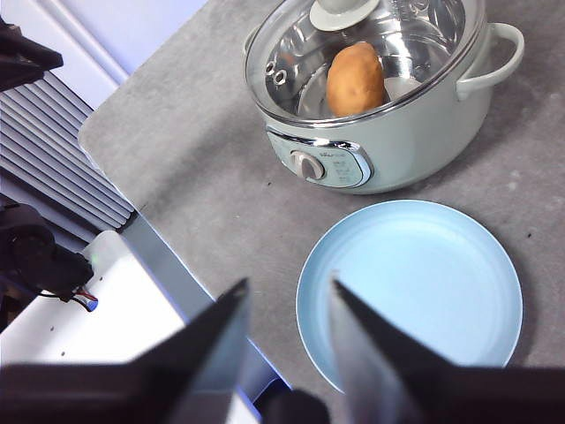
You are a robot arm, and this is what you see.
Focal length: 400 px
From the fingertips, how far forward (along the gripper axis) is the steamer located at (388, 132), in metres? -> 0.24 m.
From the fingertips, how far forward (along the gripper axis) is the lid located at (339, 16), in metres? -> 0.30 m.
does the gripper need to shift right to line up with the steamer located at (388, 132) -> Yep.
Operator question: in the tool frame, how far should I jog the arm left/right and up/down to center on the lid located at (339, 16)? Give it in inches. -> 2 in to the right / 4 in up.
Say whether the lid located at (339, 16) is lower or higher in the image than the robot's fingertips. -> Higher.
